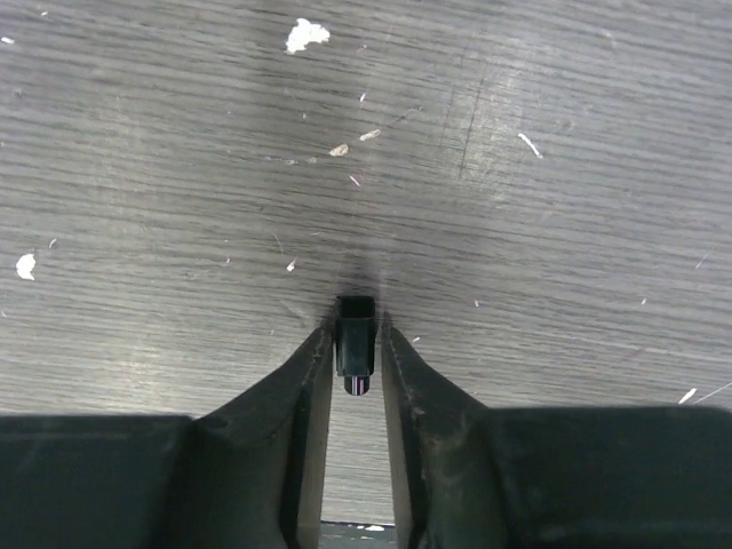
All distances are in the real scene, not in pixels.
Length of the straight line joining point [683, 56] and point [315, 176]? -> about 0.098 m
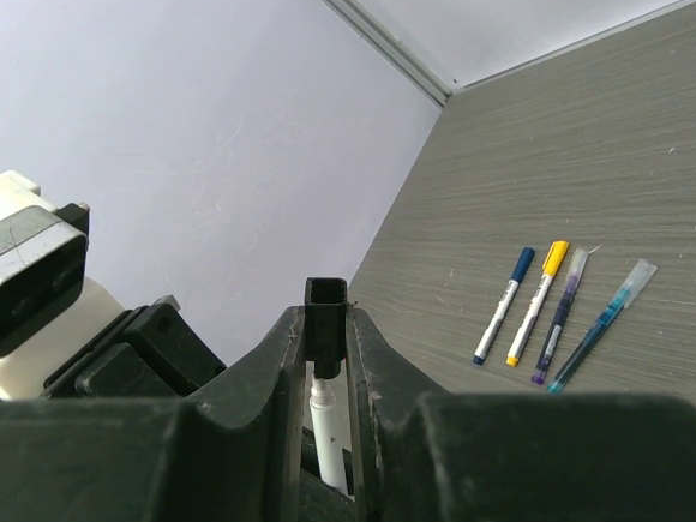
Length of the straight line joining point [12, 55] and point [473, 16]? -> about 0.690 m
